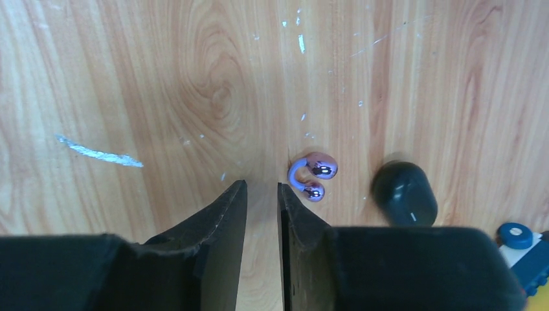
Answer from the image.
The camera sees the glossy purple earbud located at 321,164 at a depth of 154mm.
The left-right offset of the glossy purple earbud located at 321,164 with respect to the end effector is 33mm right.
